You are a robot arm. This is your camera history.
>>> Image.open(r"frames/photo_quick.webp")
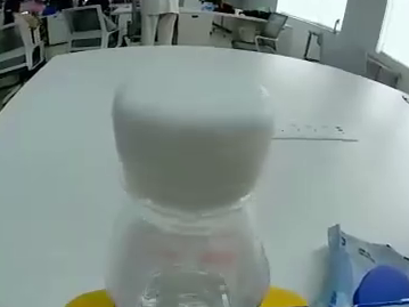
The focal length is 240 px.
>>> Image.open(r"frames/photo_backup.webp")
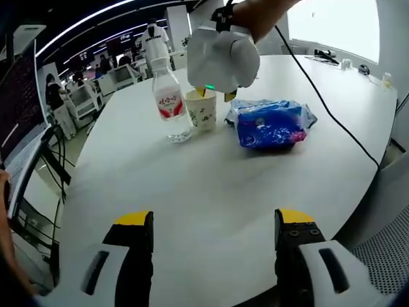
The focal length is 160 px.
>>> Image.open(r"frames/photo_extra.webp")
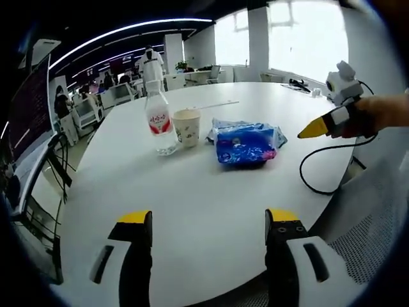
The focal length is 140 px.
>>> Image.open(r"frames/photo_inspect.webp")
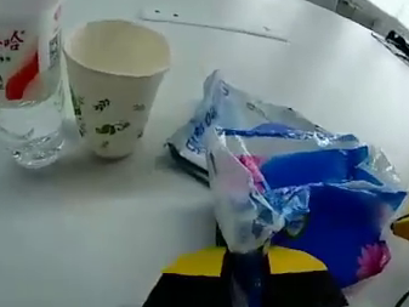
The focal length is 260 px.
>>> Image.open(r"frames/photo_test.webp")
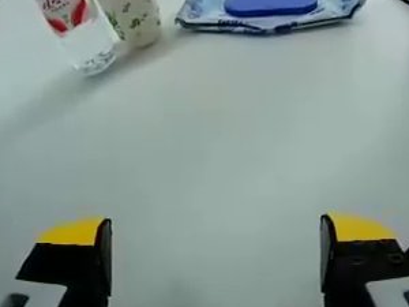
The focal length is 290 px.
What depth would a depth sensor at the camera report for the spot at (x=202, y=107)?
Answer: approximately 9.4 in
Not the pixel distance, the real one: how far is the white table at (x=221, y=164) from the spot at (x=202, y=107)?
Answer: approximately 2.3 in
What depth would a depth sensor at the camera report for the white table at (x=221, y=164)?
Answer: approximately 8.1 in
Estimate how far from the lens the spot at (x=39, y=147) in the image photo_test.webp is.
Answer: approximately 10.1 in
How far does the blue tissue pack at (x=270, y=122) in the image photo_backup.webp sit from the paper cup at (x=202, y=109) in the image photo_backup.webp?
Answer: approximately 5.4 in
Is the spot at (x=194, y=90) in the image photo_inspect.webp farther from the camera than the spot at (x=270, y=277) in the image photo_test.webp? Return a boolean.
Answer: true
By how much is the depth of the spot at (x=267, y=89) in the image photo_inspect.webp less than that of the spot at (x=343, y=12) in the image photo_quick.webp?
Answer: 86.0 in
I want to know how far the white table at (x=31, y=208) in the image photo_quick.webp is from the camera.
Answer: approximately 8.3 in
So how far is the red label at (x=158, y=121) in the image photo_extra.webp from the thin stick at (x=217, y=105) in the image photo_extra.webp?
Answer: approximately 16.1 in
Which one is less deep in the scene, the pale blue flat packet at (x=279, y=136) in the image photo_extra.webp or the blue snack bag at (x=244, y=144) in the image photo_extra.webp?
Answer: the blue snack bag
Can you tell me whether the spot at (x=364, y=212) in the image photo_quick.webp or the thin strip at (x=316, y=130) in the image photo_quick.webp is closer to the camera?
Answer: the spot at (x=364, y=212) in the image photo_quick.webp
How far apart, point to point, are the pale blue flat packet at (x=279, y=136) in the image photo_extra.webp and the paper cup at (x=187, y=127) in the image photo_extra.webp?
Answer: approximately 9.7 in
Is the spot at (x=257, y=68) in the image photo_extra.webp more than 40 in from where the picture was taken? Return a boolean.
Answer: true
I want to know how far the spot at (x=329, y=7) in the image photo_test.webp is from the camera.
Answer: approximately 10.4 in
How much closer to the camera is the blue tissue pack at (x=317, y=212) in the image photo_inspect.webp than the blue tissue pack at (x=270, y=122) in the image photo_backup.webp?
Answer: 5.1 in
